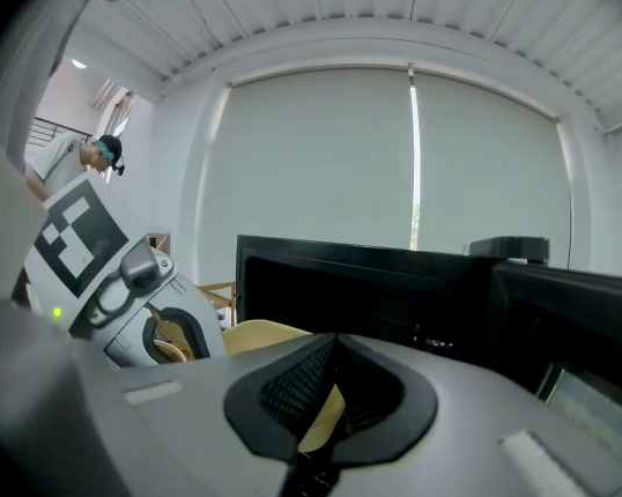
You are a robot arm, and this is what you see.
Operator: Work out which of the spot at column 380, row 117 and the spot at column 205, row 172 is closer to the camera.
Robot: spot at column 380, row 117
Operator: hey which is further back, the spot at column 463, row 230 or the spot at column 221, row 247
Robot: spot at column 221, row 247
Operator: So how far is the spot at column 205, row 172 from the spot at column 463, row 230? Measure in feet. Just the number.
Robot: 7.1
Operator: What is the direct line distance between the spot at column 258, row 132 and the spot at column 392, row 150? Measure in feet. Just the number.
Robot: 3.6
